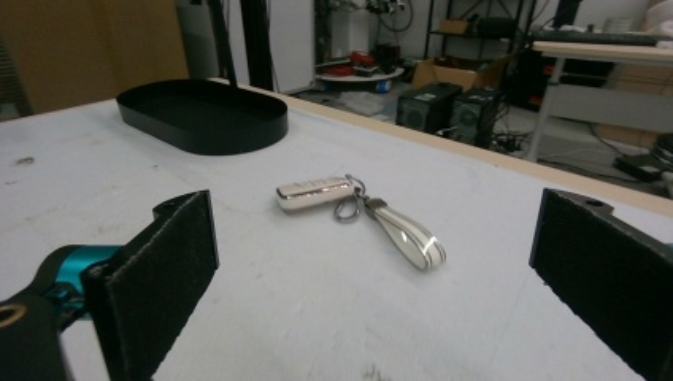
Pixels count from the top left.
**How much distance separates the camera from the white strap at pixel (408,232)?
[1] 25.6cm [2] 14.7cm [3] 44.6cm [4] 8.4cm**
[1]

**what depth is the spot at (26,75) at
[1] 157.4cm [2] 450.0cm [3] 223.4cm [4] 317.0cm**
[1]

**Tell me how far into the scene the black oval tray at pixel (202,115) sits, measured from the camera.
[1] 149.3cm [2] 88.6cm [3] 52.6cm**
[3]

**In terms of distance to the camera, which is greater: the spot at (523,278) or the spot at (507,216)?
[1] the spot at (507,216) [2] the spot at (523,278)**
[1]

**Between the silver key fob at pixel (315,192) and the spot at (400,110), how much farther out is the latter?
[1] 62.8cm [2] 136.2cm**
[2]

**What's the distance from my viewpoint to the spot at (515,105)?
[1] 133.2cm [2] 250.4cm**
[2]

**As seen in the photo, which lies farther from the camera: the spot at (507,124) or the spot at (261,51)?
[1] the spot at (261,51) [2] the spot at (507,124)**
[2]

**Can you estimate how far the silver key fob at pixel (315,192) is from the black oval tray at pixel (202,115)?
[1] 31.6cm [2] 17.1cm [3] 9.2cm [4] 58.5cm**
[1]

